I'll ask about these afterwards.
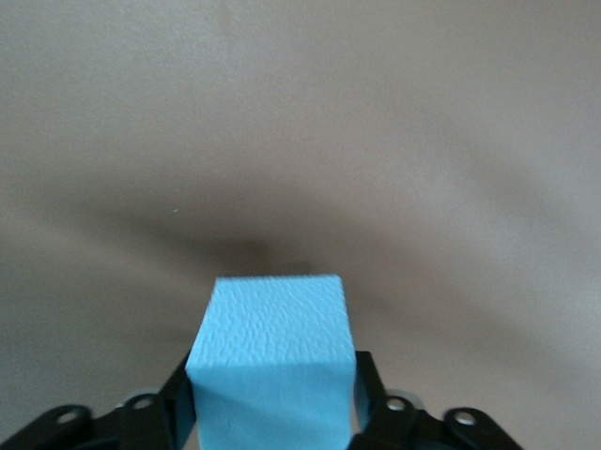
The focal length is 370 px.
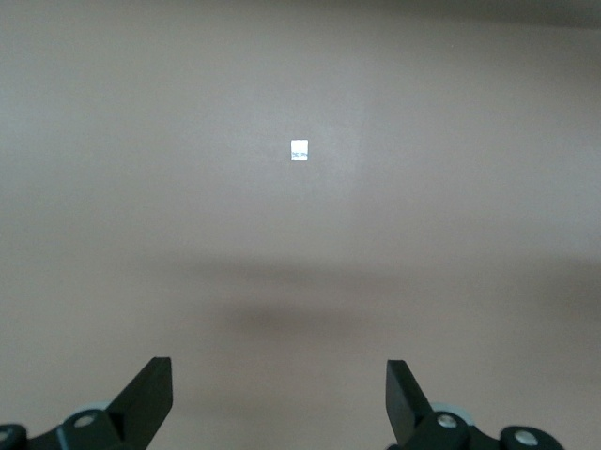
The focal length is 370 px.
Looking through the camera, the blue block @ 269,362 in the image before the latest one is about 128 millimetres away.
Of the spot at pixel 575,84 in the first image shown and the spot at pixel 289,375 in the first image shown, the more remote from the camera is the spot at pixel 575,84 in the first image shown.
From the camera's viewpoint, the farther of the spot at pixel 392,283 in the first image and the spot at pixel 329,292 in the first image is the spot at pixel 392,283 in the first image.
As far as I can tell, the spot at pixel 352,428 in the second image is 590 millimetres from the camera.
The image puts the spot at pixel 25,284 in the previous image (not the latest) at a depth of 181 millimetres.
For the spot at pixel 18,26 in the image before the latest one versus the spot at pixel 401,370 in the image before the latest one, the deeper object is the spot at pixel 401,370 in the image before the latest one.
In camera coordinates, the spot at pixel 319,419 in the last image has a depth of 589 millimetres.
